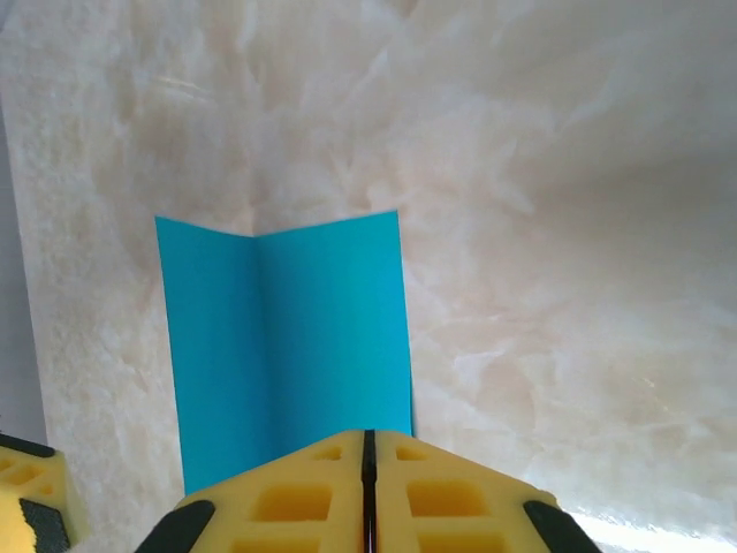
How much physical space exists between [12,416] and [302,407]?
551mm

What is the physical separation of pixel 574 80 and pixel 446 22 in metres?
0.054

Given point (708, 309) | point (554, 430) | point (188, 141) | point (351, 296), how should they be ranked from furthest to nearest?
1. point (188, 141)
2. point (351, 296)
3. point (554, 430)
4. point (708, 309)

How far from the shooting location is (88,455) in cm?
46.5

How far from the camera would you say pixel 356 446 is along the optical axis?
81 mm

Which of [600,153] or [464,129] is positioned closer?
[600,153]

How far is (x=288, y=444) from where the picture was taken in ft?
0.793

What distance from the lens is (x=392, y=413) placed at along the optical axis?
0.195 metres

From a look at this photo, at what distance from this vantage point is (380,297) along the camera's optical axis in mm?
195

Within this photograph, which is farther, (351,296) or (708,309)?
(351,296)

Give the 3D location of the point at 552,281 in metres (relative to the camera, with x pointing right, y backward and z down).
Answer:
(0.060, -0.147, 0.000)

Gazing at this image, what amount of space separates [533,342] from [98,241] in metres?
0.384

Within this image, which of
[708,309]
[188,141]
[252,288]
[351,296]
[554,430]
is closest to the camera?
[708,309]

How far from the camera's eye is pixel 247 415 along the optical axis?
22.9 centimetres

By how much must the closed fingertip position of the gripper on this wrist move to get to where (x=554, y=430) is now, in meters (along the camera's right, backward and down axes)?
(0.062, -0.057, 0.014)

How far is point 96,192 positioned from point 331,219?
0.287 meters

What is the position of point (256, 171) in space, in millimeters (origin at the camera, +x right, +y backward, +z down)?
(-60, -242, -59)

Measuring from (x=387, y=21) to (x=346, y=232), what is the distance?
0.286ft

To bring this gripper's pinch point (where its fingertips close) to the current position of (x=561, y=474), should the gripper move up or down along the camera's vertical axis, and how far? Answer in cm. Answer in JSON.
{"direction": "down", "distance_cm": 2.9}

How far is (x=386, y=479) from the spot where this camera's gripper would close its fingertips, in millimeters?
24

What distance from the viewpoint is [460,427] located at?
0.175 meters

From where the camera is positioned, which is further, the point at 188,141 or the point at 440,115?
the point at 188,141

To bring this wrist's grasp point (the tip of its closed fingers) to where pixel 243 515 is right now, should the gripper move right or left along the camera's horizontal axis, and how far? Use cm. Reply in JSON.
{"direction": "left", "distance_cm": 1.8}

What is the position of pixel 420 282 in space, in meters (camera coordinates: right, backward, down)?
(0.021, -0.180, 0.001)

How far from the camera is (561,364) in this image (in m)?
0.147

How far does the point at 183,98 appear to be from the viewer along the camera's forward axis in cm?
28.4

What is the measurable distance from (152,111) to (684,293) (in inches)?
12.81
